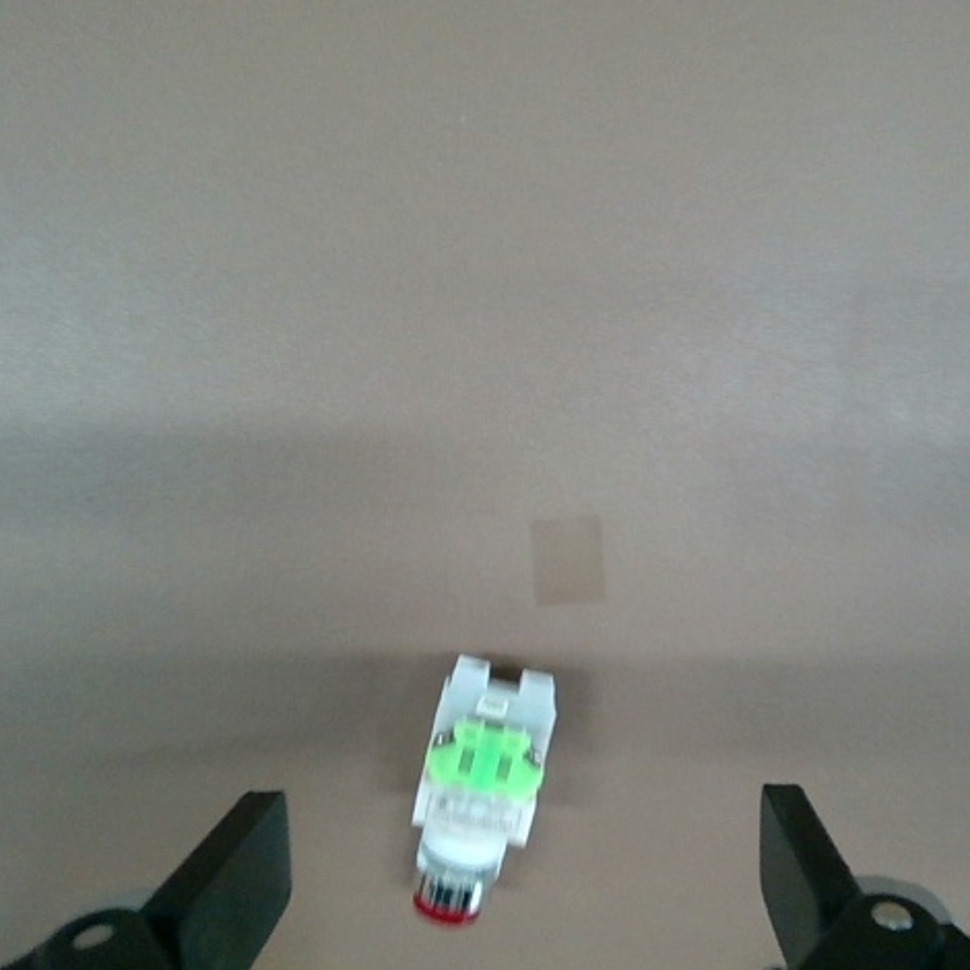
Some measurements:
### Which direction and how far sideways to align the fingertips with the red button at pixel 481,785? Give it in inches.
0.8 inches left.

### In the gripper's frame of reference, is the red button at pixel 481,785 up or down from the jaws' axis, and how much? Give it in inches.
1.3 inches down.

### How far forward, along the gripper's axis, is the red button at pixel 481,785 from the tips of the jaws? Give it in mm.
83 millimetres.

